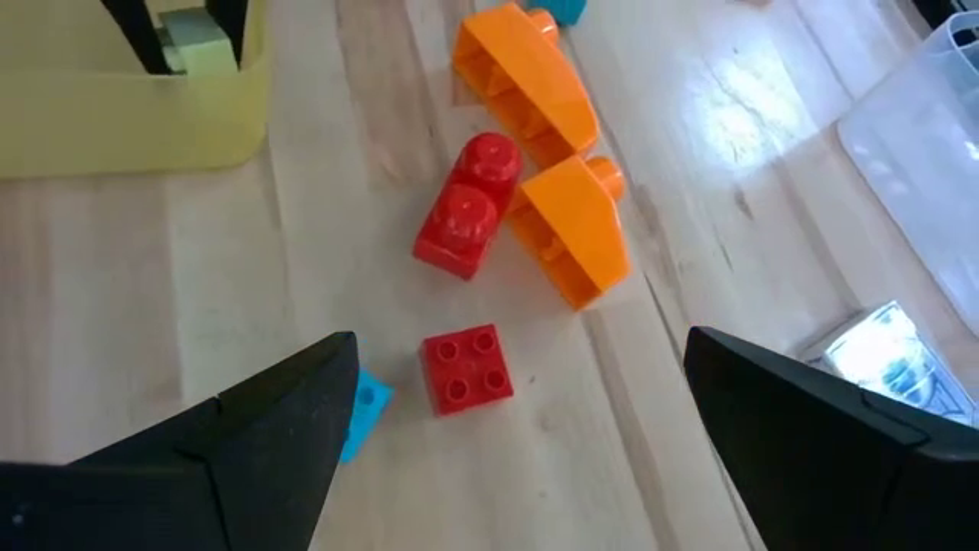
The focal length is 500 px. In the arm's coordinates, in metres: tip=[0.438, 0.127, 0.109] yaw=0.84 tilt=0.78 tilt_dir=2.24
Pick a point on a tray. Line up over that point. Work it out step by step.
Tray: pixel (124, 106)
Going straight down, the gripper lands at: (467, 423)
Error right in the image ≈ -0.137 m
Error up in the image ≈ 0.102 m
Image right, in the arm's axes = (cos(yaw), sin(yaw)) = (cos(0.84), sin(0.84)) = (0.667, 0.745)
Image up, in the arm's axes = (-sin(yaw), cos(yaw)) = (-0.745, 0.667)
Move = error right × image right + error up × image up = -0.137 × (0.667, 0.745) + 0.102 × (-0.745, 0.667) = (-0.167, -0.034) m
Target = tip + move = (0.438, 0.127) + (-0.167, -0.034) = (0.271, 0.093) m
Length of the move = √((-0.167)² + (-0.034)²) = 0.170 m
Lined up before the move (within 0.02 m)? 0.170 ≥ 0.02, so no
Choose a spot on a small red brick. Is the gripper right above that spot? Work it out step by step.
Small red brick: pixel (465, 369)
Going straight down, the gripper lands at: (467, 423)
Error right in the image ≈ -0.004 m
Error up in the image ≈ 0.019 m
Image right, in the arm's axes = (cos(yaw), sin(yaw)) = (cos(0.84), sin(0.84)) = (0.667, 0.745)
Image up, in the arm's axes = (-sin(yaw), cos(yaw)) = (-0.745, 0.667)
Move = error right × image right + error up × image up = -0.004 × (0.667, 0.745) + 0.019 × (-0.745, 0.667) = (-0.017, 0.010) m
Target = tip + move = (0.438, 0.127) + (-0.017, 0.010) = (0.421, 0.137) m
Length of the move = √((-0.017)² + 0.010²) = 0.01972 m
Lined up (within 0.02 m)? 0.01972 < 0.02, so yes
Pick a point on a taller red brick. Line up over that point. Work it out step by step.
Taller red brick: pixel (468, 207)
Going straight down, the gripper lands at: (467, 423)
Error right in the image ≈ -0.006 m
Error up in the image ≈ 0.085 m
Image right, in the arm's axes = (cos(yaw), sin(yaw)) = (cos(0.84), sin(0.84)) = (0.667, 0.745)
Image up, in the arm's axes = (-sin(yaw), cos(yaw)) = (-0.745, 0.667)
Move = error right × image right + error up × image up = -0.006 × (0.667, 0.745) + 0.085 × (-0.745, 0.667) = (-0.067, 0.052) m
Target = tip + move = (0.438, 0.127) + (-0.067, 0.052) = (0.371, 0.179) m
Length of the move = √((-0.067)² + 0.052²) = 0.085 m
Lined up before the move (within 0.02 m)? 0.085 ≥ 0.02, so no
